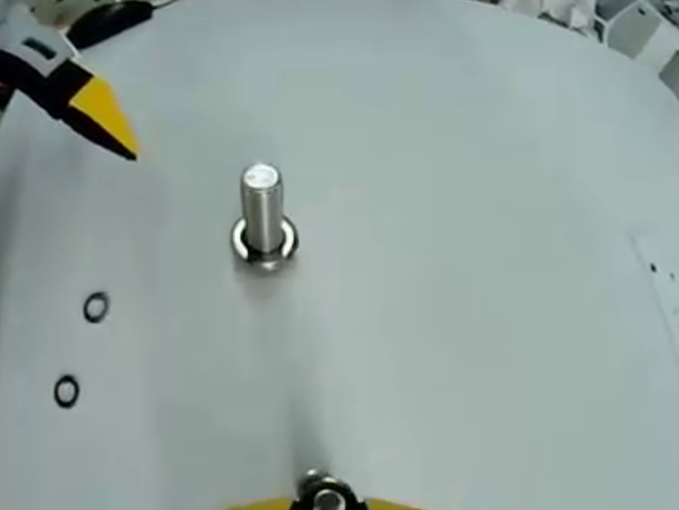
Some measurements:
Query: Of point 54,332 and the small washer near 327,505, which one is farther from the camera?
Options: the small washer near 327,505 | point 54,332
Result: point 54,332
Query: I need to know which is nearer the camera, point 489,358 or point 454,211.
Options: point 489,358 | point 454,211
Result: point 489,358
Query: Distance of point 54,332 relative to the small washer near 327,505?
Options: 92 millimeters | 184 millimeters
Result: 184 millimeters
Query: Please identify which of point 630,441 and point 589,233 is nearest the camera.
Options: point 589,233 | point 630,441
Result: point 630,441
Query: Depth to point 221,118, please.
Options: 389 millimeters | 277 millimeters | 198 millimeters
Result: 277 millimeters
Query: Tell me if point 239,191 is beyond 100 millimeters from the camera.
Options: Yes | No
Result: Yes
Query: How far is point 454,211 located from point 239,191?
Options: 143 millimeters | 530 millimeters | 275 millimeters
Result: 143 millimeters
